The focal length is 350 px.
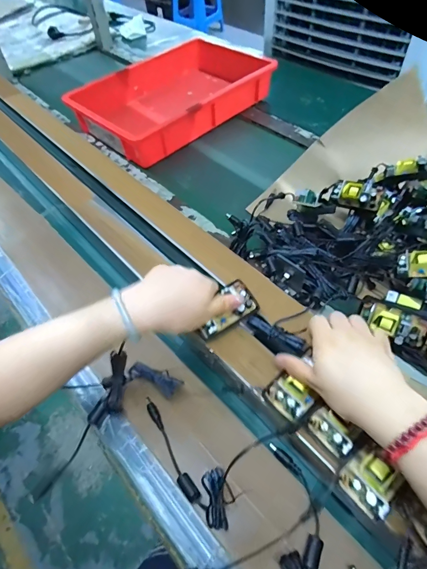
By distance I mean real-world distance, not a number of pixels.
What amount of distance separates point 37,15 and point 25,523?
1692 mm

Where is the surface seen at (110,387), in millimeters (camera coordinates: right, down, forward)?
(-123, 123, 414)

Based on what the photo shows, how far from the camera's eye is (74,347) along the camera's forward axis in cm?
33.6

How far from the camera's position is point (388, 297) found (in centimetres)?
46.6

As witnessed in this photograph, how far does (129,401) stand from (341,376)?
0.283 meters

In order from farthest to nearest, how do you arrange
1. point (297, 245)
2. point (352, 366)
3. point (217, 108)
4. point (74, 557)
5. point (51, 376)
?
point (74, 557) → point (217, 108) → point (297, 245) → point (51, 376) → point (352, 366)

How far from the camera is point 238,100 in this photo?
0.814 metres

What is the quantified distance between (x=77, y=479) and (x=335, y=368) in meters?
1.015

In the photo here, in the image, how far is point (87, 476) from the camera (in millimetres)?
1034

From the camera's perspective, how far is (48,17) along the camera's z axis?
131.5cm

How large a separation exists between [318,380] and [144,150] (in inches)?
23.32

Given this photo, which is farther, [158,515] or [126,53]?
[126,53]

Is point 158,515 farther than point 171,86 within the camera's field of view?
No

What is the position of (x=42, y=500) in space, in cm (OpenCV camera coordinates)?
(-49.7, 62.7, 100.4)

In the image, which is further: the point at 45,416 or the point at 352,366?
the point at 45,416

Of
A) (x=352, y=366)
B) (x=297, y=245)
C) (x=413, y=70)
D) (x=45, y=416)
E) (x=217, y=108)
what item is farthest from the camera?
(x=45, y=416)

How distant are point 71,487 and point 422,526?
1.024 m

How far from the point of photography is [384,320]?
1.419ft

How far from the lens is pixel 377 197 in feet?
1.856

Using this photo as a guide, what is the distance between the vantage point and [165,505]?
351 mm

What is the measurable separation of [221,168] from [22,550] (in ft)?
3.701

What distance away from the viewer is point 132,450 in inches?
15.03

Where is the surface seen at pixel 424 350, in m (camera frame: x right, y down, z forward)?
(0.270, 0.085, 0.445)
